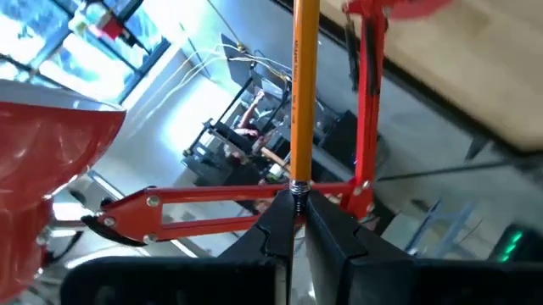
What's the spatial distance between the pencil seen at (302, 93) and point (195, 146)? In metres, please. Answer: roughly 3.26 meters
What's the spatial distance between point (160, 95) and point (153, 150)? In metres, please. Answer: roughly 0.95 meters
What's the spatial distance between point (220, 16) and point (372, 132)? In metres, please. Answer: roughly 2.98 meters
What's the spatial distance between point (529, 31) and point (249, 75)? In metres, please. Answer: roughly 3.50 meters
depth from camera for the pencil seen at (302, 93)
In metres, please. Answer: roughly 0.08 meters
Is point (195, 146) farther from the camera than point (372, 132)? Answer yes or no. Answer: yes
